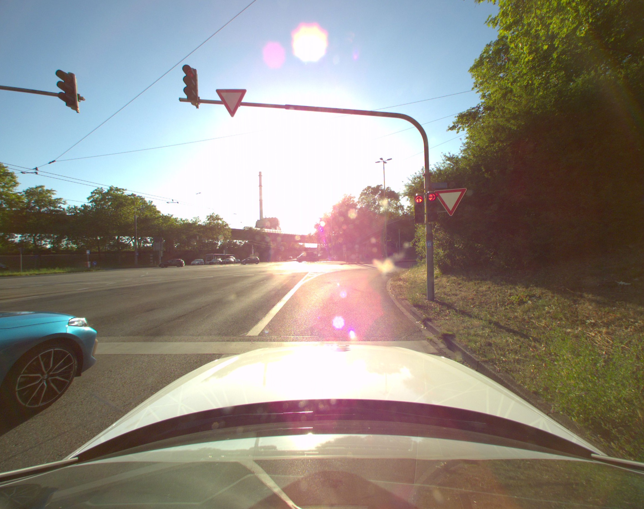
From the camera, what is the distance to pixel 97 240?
184 feet

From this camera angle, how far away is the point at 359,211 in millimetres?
76943

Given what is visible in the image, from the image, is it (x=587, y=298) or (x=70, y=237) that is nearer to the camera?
(x=587, y=298)

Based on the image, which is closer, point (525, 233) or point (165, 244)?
point (525, 233)

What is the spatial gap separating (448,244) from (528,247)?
3.16 metres

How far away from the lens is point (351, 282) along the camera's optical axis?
12.8 meters

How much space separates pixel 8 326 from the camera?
2.19m

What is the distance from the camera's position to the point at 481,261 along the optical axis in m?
9.57

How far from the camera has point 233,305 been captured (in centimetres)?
748

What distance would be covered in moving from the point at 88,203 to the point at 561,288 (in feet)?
246

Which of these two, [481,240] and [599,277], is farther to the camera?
[481,240]

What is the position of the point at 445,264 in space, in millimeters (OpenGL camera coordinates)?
(5442, -500, -11046)

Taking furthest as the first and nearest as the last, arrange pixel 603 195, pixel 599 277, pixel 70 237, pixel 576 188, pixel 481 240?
pixel 70 237 > pixel 481 240 > pixel 576 188 > pixel 603 195 > pixel 599 277

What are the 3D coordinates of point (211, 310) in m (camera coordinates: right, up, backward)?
(-3.26, -1.59, -6.80)

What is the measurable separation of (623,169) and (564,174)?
127cm

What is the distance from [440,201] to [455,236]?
3.02 metres

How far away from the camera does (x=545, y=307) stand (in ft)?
15.5

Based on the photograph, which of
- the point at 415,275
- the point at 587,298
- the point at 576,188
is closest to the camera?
the point at 587,298

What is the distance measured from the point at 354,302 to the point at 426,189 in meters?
3.95

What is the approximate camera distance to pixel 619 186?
6.26m

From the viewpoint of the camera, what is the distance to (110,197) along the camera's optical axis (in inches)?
2152

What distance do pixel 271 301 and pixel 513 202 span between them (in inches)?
314

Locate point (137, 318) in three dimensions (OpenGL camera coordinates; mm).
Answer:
(-4745, -1612, -6043)
